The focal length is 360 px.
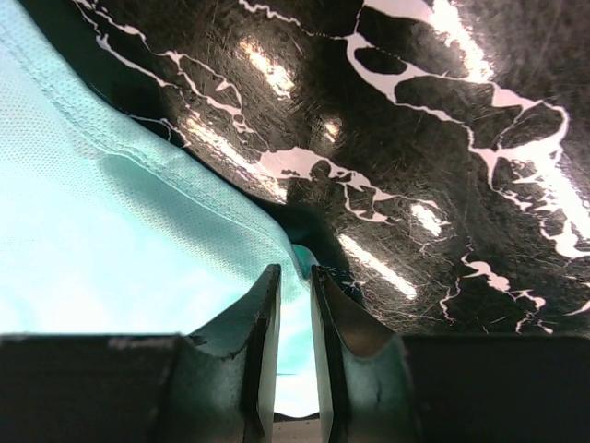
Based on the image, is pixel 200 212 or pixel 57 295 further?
pixel 57 295

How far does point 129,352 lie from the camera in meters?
0.034

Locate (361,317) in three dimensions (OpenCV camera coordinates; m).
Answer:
(0.016, 0.023, 0.090)

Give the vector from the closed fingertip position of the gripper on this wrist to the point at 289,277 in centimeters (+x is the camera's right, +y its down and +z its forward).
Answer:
(-0.2, 0.5, 2.1)

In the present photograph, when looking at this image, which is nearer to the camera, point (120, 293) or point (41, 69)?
point (41, 69)

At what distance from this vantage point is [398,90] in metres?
0.105

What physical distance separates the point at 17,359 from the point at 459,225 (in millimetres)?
143

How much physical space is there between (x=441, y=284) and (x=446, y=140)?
3.35 inches

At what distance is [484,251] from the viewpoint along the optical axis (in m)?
0.152

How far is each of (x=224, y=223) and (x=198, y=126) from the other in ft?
0.139

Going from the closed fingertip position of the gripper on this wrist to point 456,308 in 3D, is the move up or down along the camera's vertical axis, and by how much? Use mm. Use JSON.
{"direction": "down", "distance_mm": 25}

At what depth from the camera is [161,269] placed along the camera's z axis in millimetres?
186

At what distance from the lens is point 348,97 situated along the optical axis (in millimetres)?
109

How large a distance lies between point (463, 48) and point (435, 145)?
0.031m

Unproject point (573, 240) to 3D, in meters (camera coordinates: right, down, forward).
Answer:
(0.108, 0.006, 0.140)

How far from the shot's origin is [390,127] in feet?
0.375

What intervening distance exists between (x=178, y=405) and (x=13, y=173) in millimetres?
160

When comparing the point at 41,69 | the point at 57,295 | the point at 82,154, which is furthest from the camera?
the point at 57,295

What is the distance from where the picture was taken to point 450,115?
10.8 centimetres

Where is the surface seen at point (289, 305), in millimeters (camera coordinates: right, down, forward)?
(-5, 43, 195)

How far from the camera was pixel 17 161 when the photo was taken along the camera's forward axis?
0.467ft

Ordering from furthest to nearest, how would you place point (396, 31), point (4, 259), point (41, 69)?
point (4, 259) > point (41, 69) > point (396, 31)

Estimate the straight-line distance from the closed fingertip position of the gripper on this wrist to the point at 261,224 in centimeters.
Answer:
2.4

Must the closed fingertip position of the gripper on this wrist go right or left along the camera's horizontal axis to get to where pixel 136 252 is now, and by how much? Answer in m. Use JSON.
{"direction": "left", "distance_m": 0.078}

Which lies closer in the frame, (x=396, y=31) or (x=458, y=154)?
(x=396, y=31)

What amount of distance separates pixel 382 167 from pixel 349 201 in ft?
0.068

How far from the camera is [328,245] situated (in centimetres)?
16.5
